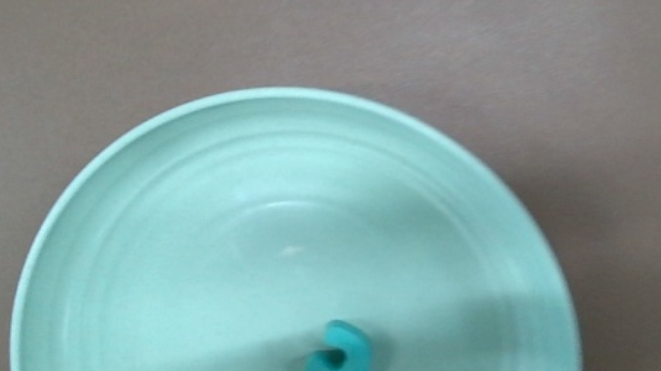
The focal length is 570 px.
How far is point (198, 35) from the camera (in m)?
0.21
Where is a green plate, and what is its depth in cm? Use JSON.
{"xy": [116, 209], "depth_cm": 20.2}
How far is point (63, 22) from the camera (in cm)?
21.1
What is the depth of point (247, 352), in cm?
21.0
